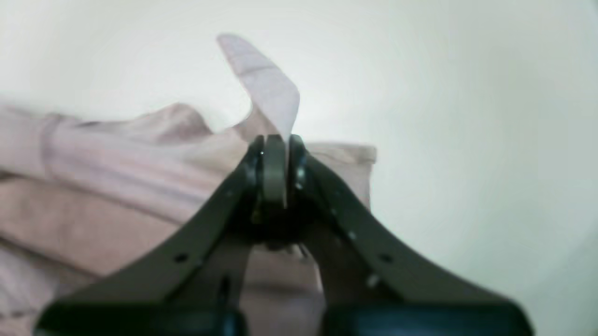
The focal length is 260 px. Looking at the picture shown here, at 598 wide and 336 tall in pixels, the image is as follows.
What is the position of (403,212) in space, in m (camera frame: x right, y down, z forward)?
(0.079, 0.033, 0.194)

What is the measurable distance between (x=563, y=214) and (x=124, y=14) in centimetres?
38.0

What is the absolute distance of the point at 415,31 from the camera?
0.208 m

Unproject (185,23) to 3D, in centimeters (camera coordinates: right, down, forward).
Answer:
(-8.6, -10.9, 19.1)

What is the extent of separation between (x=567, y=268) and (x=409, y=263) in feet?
0.825

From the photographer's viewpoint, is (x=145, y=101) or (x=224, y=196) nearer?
(x=224, y=196)

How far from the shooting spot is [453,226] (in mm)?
197

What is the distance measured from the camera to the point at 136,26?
0.188 meters

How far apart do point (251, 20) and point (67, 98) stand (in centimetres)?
14.4

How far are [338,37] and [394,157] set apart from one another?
0.341 feet

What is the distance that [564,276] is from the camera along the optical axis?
8.02 inches

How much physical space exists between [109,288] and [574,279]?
31.2cm

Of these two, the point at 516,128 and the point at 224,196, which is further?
the point at 516,128

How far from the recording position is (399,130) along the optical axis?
0.201m

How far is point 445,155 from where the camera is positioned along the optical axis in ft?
0.663

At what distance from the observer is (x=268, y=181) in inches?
3.67

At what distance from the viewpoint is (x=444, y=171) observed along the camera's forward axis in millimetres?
201

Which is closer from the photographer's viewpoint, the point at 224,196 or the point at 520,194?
the point at 224,196

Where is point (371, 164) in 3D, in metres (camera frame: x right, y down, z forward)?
(0.055, -0.003, 0.196)

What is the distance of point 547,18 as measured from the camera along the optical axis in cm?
22.1

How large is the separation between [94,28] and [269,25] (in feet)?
0.421
